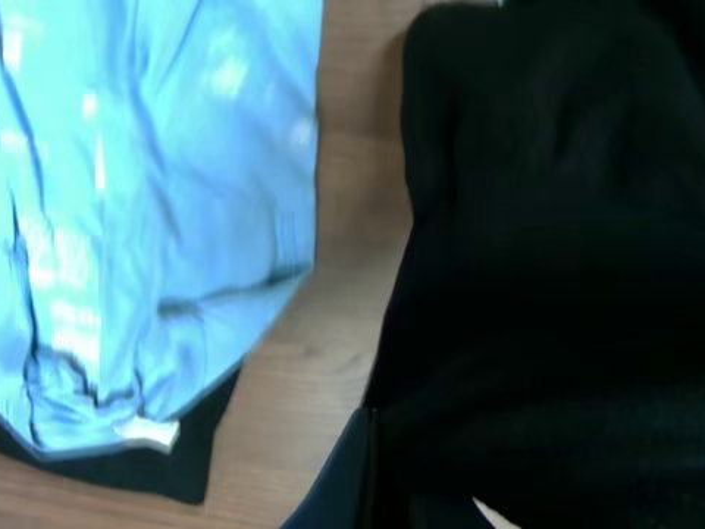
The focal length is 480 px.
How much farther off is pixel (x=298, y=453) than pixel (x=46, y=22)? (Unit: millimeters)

99

